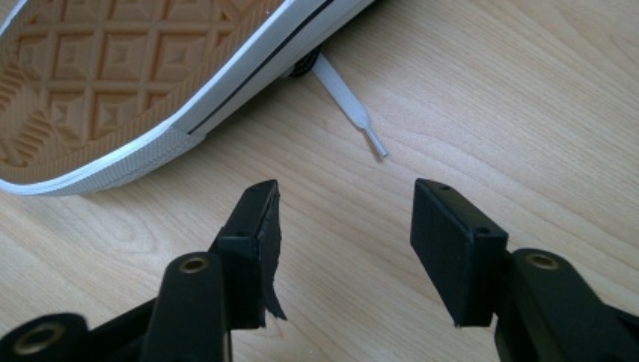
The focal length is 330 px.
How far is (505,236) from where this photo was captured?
2.75 inches

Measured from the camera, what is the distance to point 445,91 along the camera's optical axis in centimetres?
18.2

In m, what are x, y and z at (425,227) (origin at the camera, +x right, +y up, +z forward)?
(0.031, -0.013, 0.094)

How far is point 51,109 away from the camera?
0.132m

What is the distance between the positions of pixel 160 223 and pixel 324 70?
0.393ft

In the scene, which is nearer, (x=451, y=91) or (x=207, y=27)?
(x=207, y=27)

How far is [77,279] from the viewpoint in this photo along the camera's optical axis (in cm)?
16.3

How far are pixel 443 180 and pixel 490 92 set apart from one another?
5.8 cm

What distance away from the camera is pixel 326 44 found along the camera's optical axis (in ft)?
0.616

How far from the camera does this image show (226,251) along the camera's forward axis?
0.072 m

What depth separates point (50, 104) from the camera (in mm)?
132

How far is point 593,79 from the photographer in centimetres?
18.2

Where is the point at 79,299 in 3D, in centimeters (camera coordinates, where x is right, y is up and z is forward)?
(-11.9, -5.9, 16.1)

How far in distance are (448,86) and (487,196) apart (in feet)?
0.210

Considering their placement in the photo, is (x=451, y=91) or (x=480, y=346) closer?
(x=480, y=346)

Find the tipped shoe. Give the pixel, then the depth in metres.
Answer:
(142,83), 0.123 metres

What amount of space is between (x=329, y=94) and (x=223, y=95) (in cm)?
7.2

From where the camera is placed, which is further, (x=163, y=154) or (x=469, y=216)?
(x=163, y=154)
